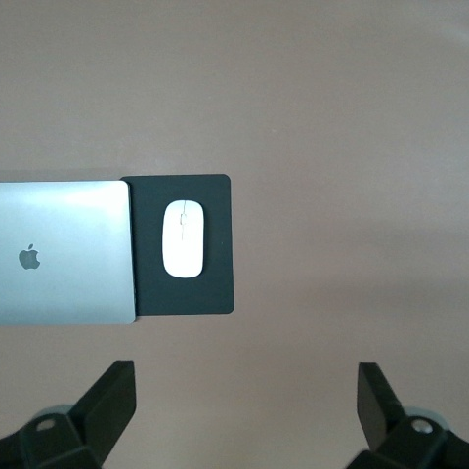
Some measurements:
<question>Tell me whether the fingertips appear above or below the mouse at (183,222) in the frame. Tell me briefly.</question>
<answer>The fingertips appear below the mouse at (183,222) in the frame.</answer>
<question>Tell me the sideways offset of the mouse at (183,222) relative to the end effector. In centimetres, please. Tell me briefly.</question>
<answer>Roughly 11.5cm to the left for the mouse at (183,222).</answer>
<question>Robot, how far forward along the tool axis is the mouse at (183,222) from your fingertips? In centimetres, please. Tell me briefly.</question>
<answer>About 38.7cm.</answer>
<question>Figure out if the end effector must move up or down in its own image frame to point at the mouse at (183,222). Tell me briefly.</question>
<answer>Up.</answer>
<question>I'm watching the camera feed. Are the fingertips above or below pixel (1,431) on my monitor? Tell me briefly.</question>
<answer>The fingertips appear above pixel (1,431) in the picture.</answer>
